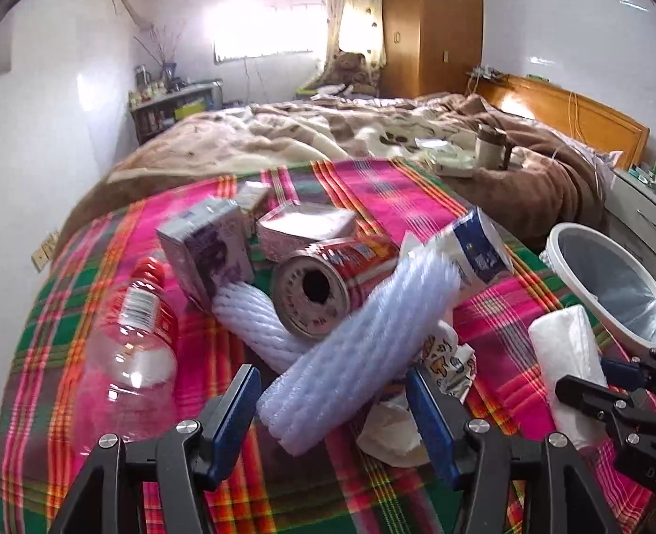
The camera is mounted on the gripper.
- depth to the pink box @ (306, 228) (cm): 22.5
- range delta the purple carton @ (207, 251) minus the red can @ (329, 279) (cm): 3.9
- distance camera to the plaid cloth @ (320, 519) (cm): 9.7
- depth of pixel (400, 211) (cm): 31.3
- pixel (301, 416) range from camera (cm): 9.9
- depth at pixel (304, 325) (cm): 14.8
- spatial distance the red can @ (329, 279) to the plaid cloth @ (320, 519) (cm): 11.7
